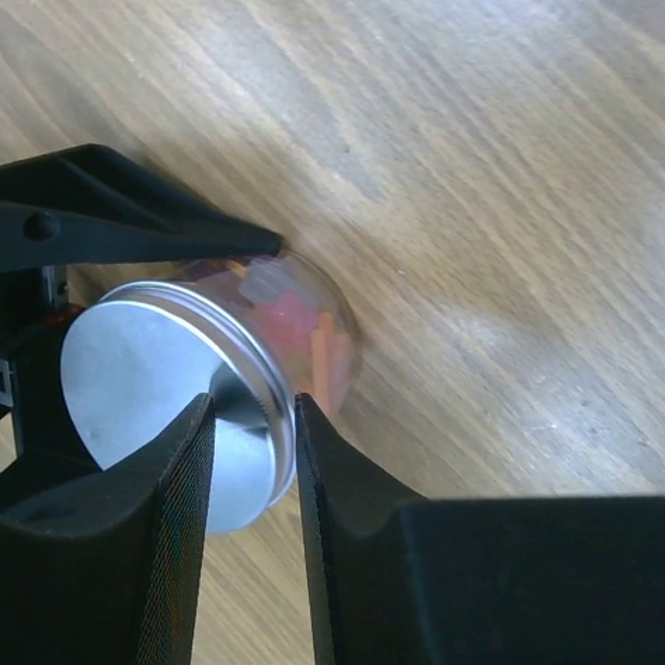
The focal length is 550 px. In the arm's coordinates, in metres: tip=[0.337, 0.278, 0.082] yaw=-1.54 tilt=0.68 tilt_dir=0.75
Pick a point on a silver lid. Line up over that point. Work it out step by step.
Silver lid: pixel (156, 345)
Spot straight below the gripper: (295, 365)
Error right in the image ≈ -0.030 m
Error up in the image ≈ 0.013 m
Image right, in the arm's axes = (cos(yaw), sin(yaw)) = (cos(-1.54), sin(-1.54)) = (0.031, -1.000)
Image up, in the arm's axes = (-sin(yaw), cos(yaw)) = (1.000, 0.031)
Move = error right × image right + error up × image up = -0.030 × (0.031, -1.000) + 0.013 × (1.000, 0.031) = (0.012, 0.030) m
Target = tip + move = (0.337, 0.278) + (0.012, 0.030) = (0.349, 0.308) m
Distance to move = √(0.012² + 0.030²) = 0.032 m
Lined up already (within 0.02 m)? 0.032 ≥ 0.02, so no
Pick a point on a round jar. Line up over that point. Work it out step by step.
Round jar: pixel (250, 331)
Spot straight below the gripper: (295, 365)
Error right in the image ≈ -0.003 m
Error up in the image ≈ 0.018 m
Image right, in the arm's axes = (cos(yaw), sin(yaw)) = (cos(-1.54), sin(-1.54)) = (0.031, -1.000)
Image up, in the arm's axes = (-sin(yaw), cos(yaw)) = (1.000, 0.031)
Move = error right × image right + error up × image up = -0.003 × (0.031, -1.000) + 0.018 × (1.000, 0.031) = (0.018, 0.004) m
Target = tip + move = (0.337, 0.278) + (0.018, 0.004) = (0.355, 0.282) m
Distance to move = √(0.018² + 0.004²) = 0.018 m
Lined up already (within 0.02 m)? 0.018 < 0.02, so yes
